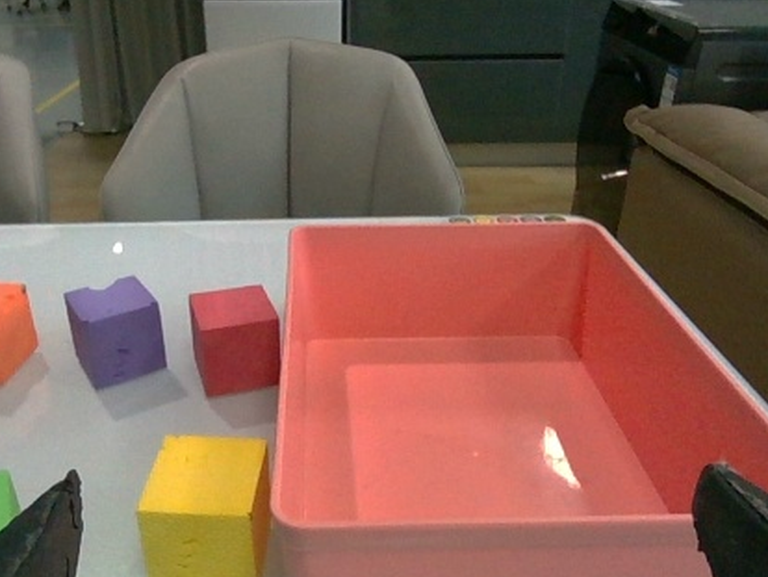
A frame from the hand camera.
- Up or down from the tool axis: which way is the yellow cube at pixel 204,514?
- down
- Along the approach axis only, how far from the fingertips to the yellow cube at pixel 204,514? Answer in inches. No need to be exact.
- 8 in
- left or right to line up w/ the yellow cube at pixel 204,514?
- left
